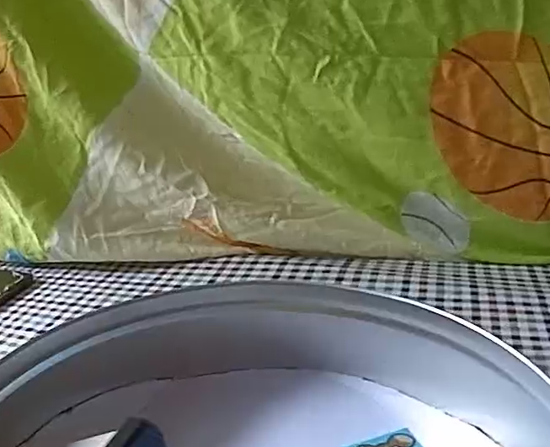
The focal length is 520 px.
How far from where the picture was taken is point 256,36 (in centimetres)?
39.5

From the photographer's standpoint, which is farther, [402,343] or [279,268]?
[279,268]

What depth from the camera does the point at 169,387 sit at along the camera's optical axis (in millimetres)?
294

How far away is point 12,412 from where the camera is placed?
9.04 inches

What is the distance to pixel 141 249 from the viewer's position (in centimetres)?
49.3

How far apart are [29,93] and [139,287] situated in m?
0.221

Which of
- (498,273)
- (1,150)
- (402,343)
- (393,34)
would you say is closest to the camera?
(402,343)

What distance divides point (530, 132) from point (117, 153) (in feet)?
1.193

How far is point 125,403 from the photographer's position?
276 millimetres

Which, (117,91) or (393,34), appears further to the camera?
(117,91)

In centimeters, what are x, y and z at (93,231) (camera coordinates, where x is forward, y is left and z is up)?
(48.9, 18.1, -0.4)

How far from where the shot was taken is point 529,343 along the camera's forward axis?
316mm

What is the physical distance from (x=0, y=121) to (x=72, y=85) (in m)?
0.092

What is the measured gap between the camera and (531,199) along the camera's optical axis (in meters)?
0.394

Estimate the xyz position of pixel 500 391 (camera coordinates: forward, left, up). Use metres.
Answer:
(0.214, -0.104, -0.078)

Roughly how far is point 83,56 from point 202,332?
0.979ft

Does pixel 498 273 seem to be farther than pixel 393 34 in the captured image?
Yes

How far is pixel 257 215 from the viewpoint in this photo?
474 mm

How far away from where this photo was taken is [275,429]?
0.258 meters

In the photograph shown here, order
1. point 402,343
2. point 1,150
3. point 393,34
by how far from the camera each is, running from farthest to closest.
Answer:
point 1,150, point 393,34, point 402,343

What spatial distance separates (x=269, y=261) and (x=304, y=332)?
19.2cm

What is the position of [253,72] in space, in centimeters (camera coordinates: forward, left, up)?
(41.1, 2.0, 12.3)

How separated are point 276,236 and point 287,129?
10.5 centimetres
